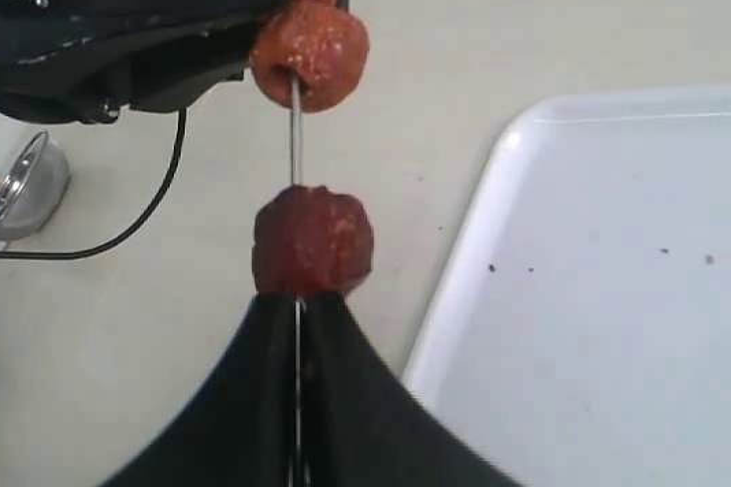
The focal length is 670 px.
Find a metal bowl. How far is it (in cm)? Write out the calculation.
Location: (36, 182)
Opposite edges: (0, 240), (59, 148)
Size in pixels = sqrt((59 - 0)^2 + (240 - 148)^2) = 109 px
True size ≈ 19.5 cm
Depth = focal length * true size / size in pixels = 670 * 19.5 / 109 = 119.9 cm
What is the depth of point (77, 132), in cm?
144.4
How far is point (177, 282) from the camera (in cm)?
64.5
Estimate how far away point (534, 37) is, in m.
0.408
